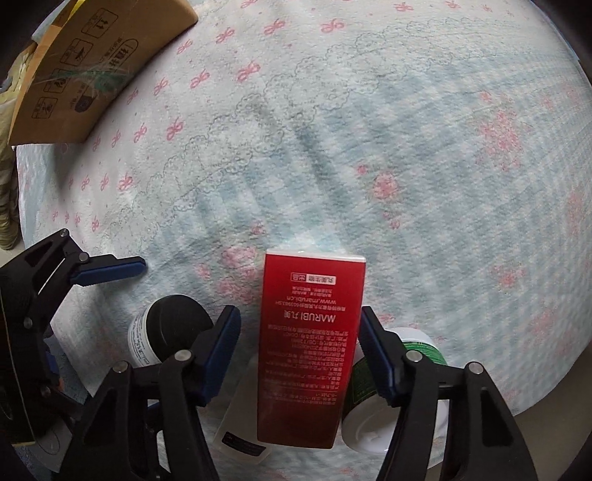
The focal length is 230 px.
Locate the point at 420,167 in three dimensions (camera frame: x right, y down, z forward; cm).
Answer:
(7.2, -4.9, 11.1)

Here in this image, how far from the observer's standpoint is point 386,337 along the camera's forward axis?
0.084 meters

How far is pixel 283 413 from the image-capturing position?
0.088m

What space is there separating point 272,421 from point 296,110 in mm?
165

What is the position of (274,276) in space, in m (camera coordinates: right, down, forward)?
(-0.008, 0.009, 0.089)

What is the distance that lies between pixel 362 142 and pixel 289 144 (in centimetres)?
4.1

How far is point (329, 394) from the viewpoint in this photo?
88 millimetres

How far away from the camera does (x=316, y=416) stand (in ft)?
0.288

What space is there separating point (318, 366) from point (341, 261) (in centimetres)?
4.6

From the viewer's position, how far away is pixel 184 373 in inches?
2.43

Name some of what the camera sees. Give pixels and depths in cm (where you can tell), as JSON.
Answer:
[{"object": "red MARUBI box", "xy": [307, 344], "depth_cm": 8.9}, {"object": "cloth", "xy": [370, 148]}, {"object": "cardboard box", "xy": [93, 67]}, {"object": "flat white box", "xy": [241, 426]}, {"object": "green-labelled white jar", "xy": [374, 400]}]

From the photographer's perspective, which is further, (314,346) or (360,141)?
(360,141)

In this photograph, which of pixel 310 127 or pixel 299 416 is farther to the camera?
pixel 310 127

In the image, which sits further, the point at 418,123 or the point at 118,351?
the point at 118,351

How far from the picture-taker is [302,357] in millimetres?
89

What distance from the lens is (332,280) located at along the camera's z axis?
8.7 centimetres

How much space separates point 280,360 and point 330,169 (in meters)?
0.099

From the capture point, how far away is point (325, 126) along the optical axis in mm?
112
